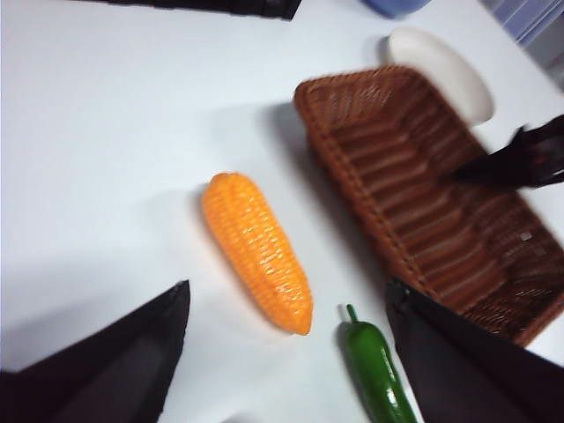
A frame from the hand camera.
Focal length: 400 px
**Question:** Where, left or right, would the white plate located at x=441, y=70 be in a left-right mirrored copy of the picture?
**Answer:** left

**Question:** If the photo were rotated 360 degrees, which side would the basket located at x=415, y=203 end up on, left or right?
**Answer:** right

**Question:** In a top-bottom mirrored copy of this photo, which side shows the basket located at x=415, y=203, right or left?
**Answer:** right

